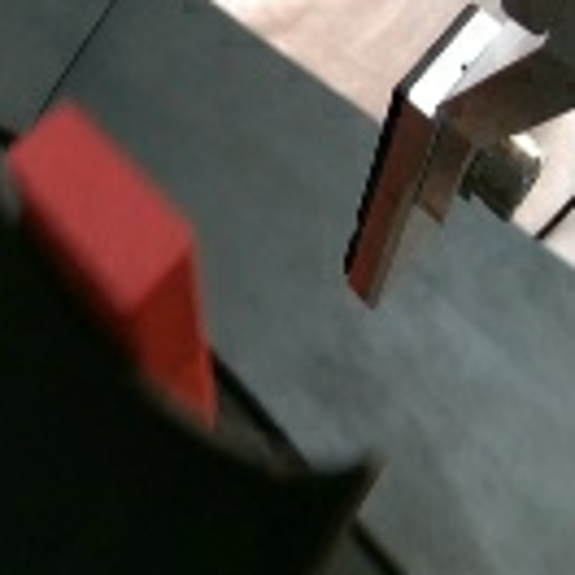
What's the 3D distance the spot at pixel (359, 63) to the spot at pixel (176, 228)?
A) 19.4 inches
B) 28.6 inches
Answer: A) 19.4 inches
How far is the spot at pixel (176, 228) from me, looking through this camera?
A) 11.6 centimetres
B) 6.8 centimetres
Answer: A) 11.6 centimetres
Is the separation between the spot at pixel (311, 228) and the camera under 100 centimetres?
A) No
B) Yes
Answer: B) Yes
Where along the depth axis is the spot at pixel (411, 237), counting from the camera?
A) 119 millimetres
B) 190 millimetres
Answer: A) 119 millimetres
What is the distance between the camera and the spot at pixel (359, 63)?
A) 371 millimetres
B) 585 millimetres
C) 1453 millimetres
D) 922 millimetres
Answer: B) 585 millimetres
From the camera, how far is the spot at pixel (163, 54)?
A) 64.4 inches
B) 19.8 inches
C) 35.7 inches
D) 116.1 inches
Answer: B) 19.8 inches
